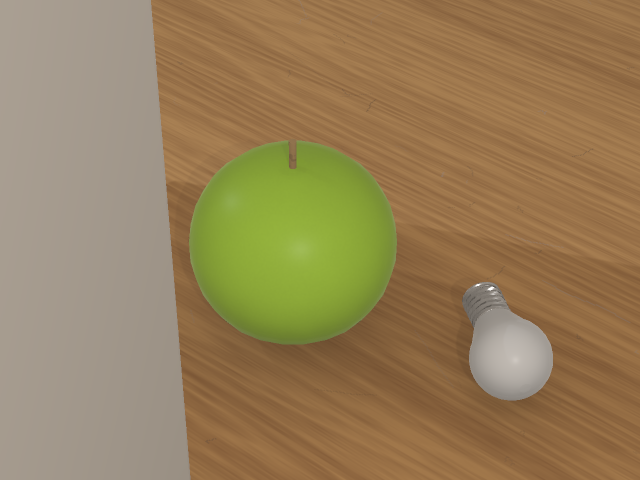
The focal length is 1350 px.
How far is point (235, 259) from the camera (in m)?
0.422
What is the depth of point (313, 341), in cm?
44.2
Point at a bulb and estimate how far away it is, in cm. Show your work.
Position in the image: (505, 346)
Edges: (471, 371), (523, 319)
Size in pixels = sqrt((523 - 471)^2 + (371 - 319)^2) = 74 px
Real size ≈ 2.4 cm
Distance from the camera = focal length * real size / size in pixels = 1350 * 2.4 / 74 = 43.8 cm
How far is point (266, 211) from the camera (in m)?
0.420
